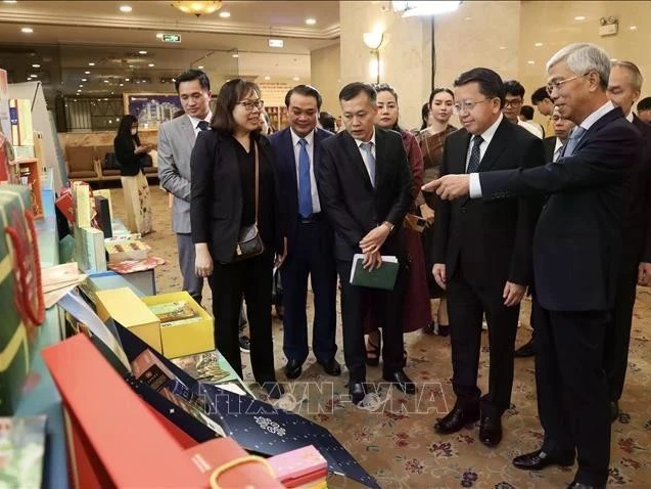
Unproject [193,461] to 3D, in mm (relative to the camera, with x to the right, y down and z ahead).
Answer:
(-152, 250, 656)

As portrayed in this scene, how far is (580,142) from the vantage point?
1875mm

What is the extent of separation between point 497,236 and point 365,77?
215 inches

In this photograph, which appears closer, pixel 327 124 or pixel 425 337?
pixel 425 337

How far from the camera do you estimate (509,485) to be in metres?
2.19

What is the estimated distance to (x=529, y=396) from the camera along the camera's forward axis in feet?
9.62

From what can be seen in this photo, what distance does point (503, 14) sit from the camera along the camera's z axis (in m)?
6.03

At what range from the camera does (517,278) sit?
2177mm

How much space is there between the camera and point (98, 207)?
119 inches

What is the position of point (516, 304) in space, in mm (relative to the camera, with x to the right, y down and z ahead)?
(760, 238, 2271)

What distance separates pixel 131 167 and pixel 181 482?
23.2ft

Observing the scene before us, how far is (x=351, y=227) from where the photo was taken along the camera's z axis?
2744 mm

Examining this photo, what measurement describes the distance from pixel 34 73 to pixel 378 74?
10.2m

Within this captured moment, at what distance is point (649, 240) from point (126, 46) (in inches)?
539

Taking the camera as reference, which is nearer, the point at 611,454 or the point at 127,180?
the point at 611,454

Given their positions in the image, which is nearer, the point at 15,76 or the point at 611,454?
the point at 611,454

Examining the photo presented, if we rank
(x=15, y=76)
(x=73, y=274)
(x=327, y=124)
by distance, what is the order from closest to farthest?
(x=73, y=274) < (x=327, y=124) < (x=15, y=76)

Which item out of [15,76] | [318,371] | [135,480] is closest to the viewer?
[135,480]

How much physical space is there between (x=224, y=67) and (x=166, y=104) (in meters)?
1.83

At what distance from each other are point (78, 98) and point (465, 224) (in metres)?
13.6

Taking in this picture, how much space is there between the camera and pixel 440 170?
2554 millimetres

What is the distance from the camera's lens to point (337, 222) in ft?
9.11

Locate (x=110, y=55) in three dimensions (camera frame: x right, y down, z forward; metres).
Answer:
(-5.22, -4.59, 13.88)
